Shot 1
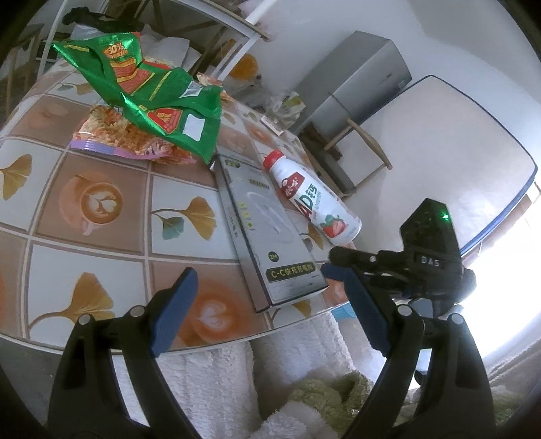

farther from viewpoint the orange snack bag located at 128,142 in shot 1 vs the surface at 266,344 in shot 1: The surface at 266,344 in shot 1.
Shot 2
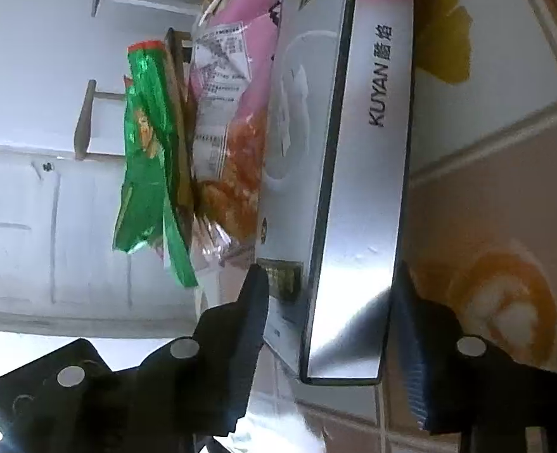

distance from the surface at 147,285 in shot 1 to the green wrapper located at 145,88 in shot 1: 22.3 cm.
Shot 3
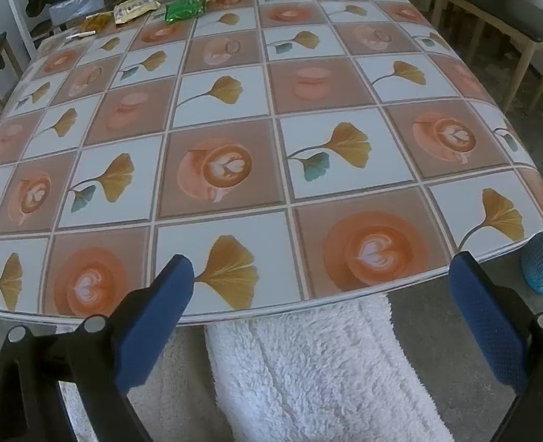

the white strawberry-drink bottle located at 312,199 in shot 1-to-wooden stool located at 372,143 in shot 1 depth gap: 88.2 cm.
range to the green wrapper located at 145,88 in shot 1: 18.3 cm.
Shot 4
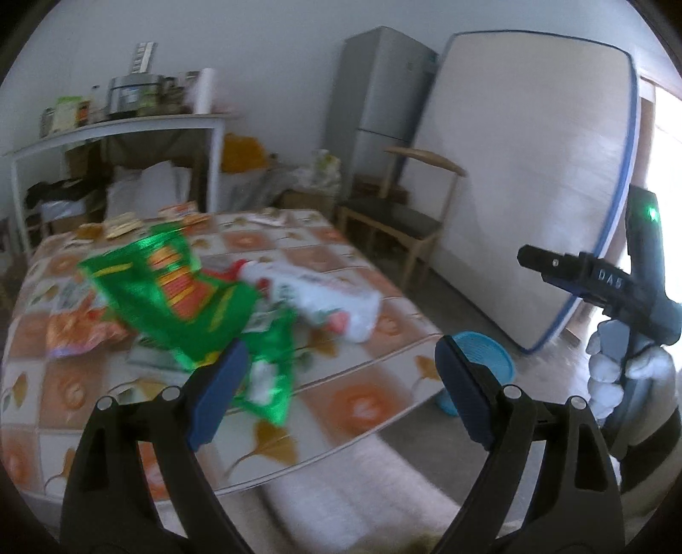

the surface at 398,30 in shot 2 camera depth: 11.0 cm.
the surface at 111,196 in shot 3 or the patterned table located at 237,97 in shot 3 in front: The surface at 111,196 in shot 3.
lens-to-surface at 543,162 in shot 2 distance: 8.3 cm.
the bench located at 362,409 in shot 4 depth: 23.4 cm.
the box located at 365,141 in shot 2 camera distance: 11.1 cm.
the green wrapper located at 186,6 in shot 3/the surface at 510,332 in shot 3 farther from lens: The green wrapper located at 186,6 in shot 3.
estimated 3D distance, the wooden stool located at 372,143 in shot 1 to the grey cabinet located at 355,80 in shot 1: 85.3 cm.
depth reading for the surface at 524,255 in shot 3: 61.9 cm.
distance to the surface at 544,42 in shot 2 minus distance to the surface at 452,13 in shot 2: -2.9 cm.
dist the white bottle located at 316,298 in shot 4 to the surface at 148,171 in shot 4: 145.5 cm.
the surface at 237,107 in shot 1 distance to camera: 50.6 cm.
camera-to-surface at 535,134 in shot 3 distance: 85.5 cm.
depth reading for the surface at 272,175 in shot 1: 35.6 cm.
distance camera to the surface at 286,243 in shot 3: 20.9 cm.
